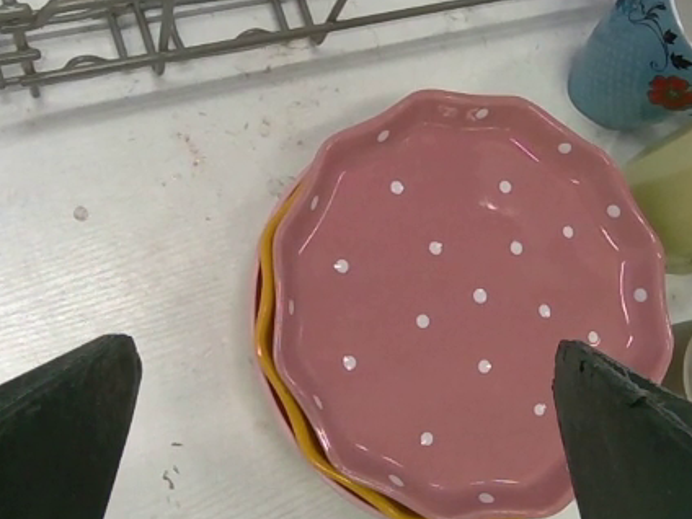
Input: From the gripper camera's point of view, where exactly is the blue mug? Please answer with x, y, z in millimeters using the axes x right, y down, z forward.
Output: 141, -114, 336
